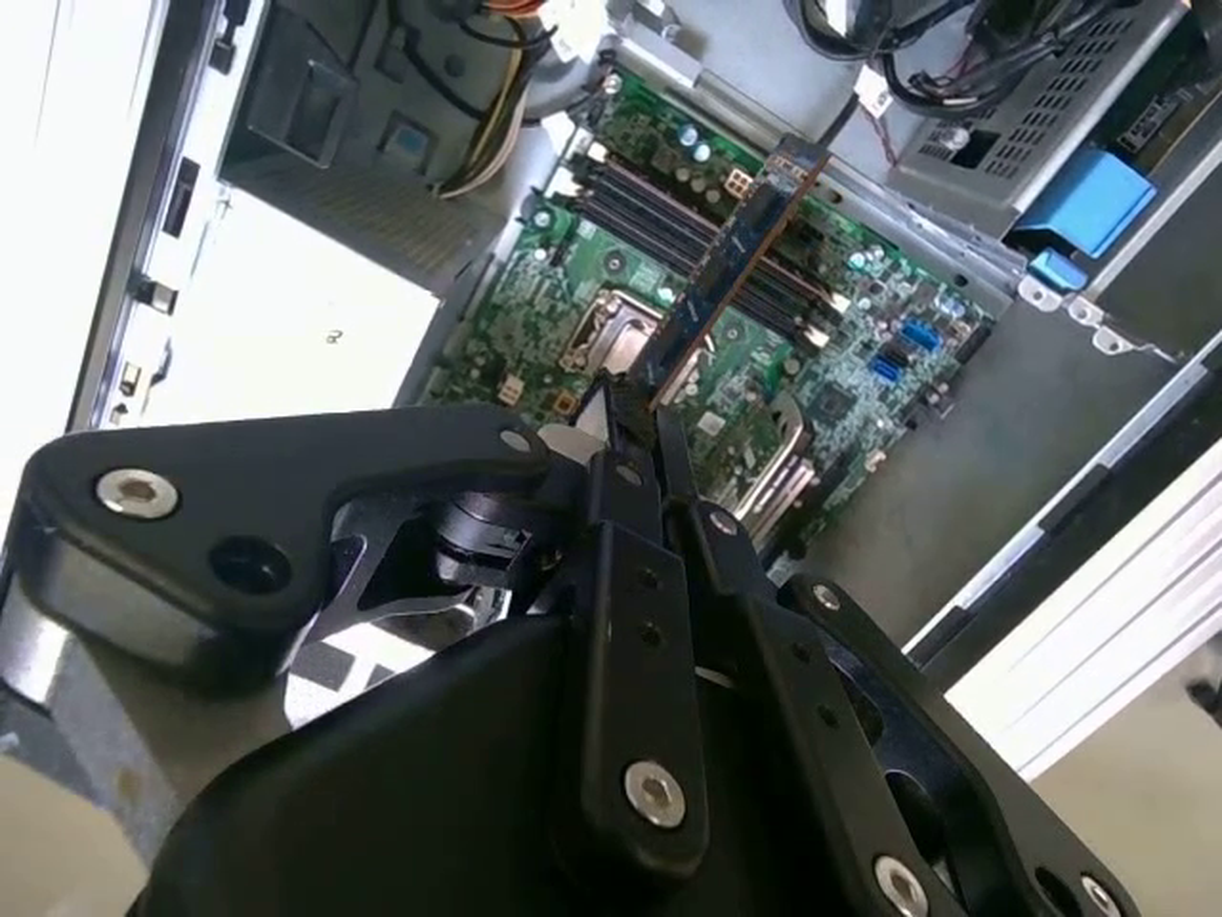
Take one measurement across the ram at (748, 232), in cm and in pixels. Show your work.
Actual span ≈ 6.1 cm
Endpoints: (645, 387), (809, 143)
Apparent span = √((809 - 645)² + (387 - 143)²) = 294 px
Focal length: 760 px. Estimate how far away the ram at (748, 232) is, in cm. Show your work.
Depth = focal length · actual span / apparent span = 760 · 6.1 / 294 = 15.8 cm
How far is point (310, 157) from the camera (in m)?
0.246
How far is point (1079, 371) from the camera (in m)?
0.328
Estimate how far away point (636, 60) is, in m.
0.359
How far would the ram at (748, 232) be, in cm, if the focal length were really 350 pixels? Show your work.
Depth = focal length · actual span / apparent span = 350 · 6.1 / 294 = 7.3 cm
